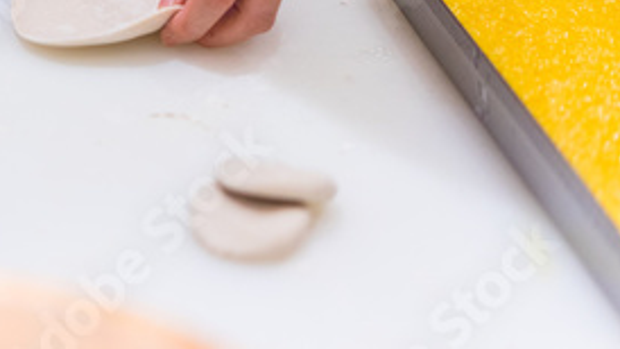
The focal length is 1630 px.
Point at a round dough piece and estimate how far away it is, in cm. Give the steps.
Location: (89, 10)
Endpoints: (12, 14), (179, 7)
Apparent size = √((179 - 12)² + (14 - 7)²) = 167 px
True size ≈ 9.6 cm
Distance from the camera = focal length · true size / apparent size = 1630 · 9.6 / 167 = 93.7 cm
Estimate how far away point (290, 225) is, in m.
0.783
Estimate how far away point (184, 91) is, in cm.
88.1
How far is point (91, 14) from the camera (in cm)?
92.5
